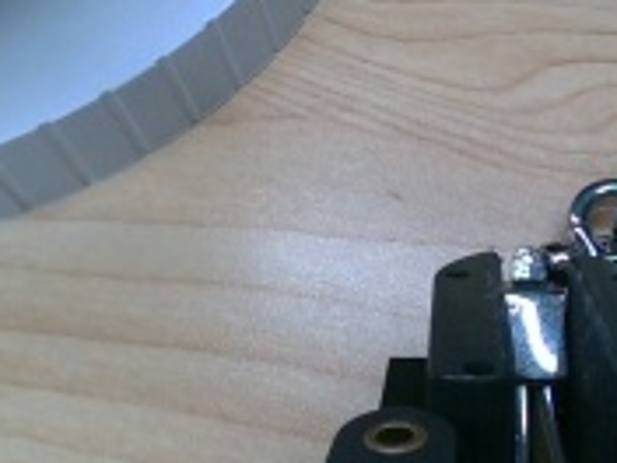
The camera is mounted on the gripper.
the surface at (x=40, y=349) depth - 4.9 inches.
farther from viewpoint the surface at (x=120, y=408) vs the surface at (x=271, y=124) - The surface at (x=271, y=124).
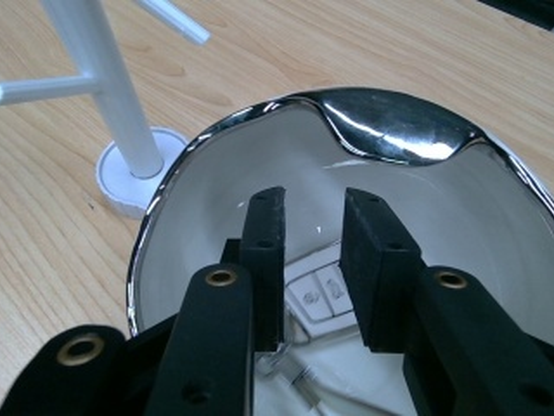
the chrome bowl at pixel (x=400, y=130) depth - 4.0 inches.
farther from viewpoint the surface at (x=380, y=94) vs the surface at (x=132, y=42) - The surface at (x=132, y=42).
